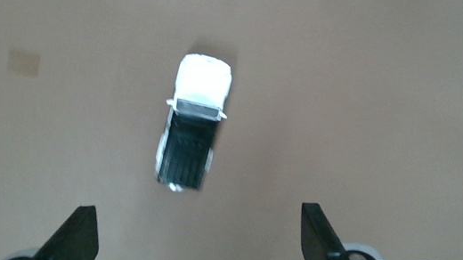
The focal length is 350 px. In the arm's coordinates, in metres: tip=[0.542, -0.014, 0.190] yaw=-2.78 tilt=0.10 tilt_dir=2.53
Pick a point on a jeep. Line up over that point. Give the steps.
Jeep: pixel (193, 124)
Going straight down, the gripper lands at: (201, 118)
Gap right in the picture ≈ -0.008 m
Gap up in the picture ≈ -0.005 m
Picture right, in the arm's axes = (cos(yaw), sin(yaw)) = (cos(-2.78), sin(-2.78)) = (-0.935, -0.354)
Picture up, in the arm's axes = (-sin(yaw), cos(yaw)) = (0.354, -0.935)
Move = gap right × picture right + gap up × picture up = -0.008 × (-0.935, -0.354) + (-0.005) × (0.354, -0.935) = (0.006, 0.008) m
Goal = tip + move = (0.542, -0.014) + (0.006, 0.008) = (0.548, -0.006) m
Length of the move = √(0.006² + 0.008²) = 0.010 m
Lined up to begin with (within 0.02 m)? 0.010 < 0.02, so yes
